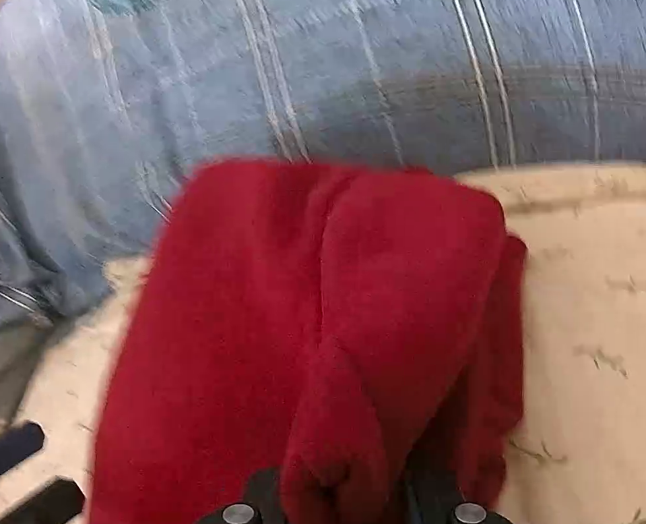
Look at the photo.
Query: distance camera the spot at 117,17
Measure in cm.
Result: 28.6
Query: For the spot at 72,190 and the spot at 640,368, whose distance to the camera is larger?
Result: spot at 72,190
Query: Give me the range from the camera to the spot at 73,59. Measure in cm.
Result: 31.4
